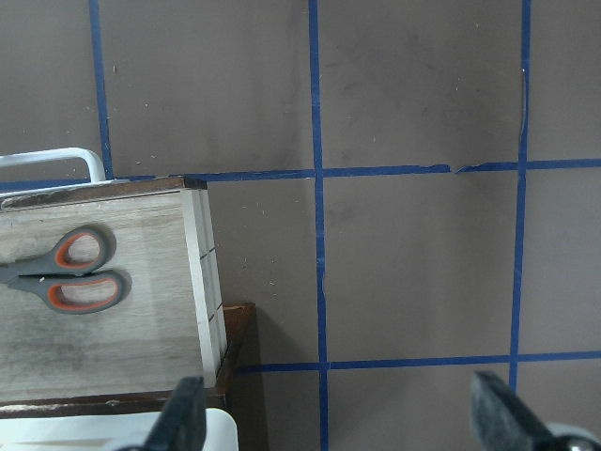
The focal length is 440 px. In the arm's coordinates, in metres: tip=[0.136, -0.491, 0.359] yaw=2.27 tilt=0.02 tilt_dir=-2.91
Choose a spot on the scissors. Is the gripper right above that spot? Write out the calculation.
Scissors: pixel (57, 276)
Where the gripper would land: (312, 250)
Error right in the image: about -0.234 m
Error up in the image: about -0.002 m
Image right, in the arm's axes = (cos(yaw), sin(yaw)) = (cos(2.27), sin(2.27)) = (-0.644, 0.765)
Image up, in the arm's axes = (-sin(yaw), cos(yaw)) = (-0.765, -0.644)
Move = error right * image right + error up * image up = -0.234 * (-0.644, 0.765) + (-0.002) * (-0.765, -0.644) = (0.152, -0.178) m
Goal = tip + move = (0.136, -0.491) + (0.152, -0.178) = (0.288, -0.669) m
Length of the move = sqrt(0.152^2 + (-0.178)^2) = 0.234 m
Lined up (within 0.02 m)? 0.234 >= 0.02, so no
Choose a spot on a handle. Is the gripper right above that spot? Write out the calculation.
Handle: pixel (92, 293)
Where the gripper would land: (312, 250)
Error right in the image: about -0.204 m
Error up in the image: about -0.019 m
Image right, in the arm's axes = (cos(yaw), sin(yaw)) = (cos(2.27), sin(2.27)) = (-0.644, 0.765)
Image up, in the arm's axes = (-sin(yaw), cos(yaw)) = (-0.765, -0.644)
Move = error right * image right + error up * image up = -0.204 * (-0.644, 0.765) + (-0.019) * (-0.765, -0.644) = (0.146, -0.144) m
Goal = tip + move = (0.136, -0.491) + (0.146, -0.144) = (0.282, -0.635) m
Length of the move = sqrt(0.146^2 + (-0.144)^2) = 0.205 m
Lined up (within 0.02 m)? 0.205 >= 0.02, so no
